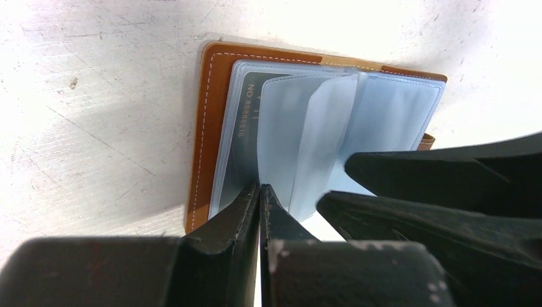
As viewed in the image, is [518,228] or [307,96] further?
[307,96]

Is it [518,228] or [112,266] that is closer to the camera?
[112,266]

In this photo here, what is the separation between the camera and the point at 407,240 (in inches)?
4.35

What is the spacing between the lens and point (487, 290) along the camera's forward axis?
0.308 feet

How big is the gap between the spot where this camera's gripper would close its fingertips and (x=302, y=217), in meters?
0.04

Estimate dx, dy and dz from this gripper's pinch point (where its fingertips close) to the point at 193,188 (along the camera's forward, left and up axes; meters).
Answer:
(-0.008, 0.033, 0.001)

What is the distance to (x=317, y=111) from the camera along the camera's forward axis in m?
0.14

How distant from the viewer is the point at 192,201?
0.477 feet

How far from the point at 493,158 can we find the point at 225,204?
129mm

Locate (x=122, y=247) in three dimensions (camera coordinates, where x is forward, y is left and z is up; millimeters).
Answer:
(32, 17, -11)

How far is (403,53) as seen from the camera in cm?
16.4

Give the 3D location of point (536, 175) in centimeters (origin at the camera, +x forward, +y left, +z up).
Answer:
(11.5, -11.3, -0.8)

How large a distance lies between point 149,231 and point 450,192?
6.14 inches

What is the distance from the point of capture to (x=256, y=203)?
0.11m

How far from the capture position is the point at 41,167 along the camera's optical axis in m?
0.10

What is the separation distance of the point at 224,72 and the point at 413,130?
0.433ft

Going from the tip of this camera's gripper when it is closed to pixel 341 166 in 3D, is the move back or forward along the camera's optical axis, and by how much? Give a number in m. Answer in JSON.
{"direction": "forward", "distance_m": 0.021}

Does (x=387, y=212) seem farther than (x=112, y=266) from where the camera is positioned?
Yes

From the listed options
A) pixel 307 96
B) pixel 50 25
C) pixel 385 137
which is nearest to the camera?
pixel 50 25

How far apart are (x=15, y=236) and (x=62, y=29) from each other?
0.286 feet

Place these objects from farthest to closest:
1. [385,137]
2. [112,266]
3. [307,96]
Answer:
[385,137] → [307,96] → [112,266]

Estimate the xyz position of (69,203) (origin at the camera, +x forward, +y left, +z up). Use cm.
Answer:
(11.6, 8.5, -1.9)

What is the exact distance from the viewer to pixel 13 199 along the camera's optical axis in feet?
0.34

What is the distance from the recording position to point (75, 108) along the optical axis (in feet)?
0.32

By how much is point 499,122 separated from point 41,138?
14.87 inches

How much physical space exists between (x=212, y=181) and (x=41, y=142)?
0.07m

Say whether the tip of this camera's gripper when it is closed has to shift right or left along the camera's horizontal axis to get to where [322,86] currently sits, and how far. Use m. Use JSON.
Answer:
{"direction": "right", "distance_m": 0.031}
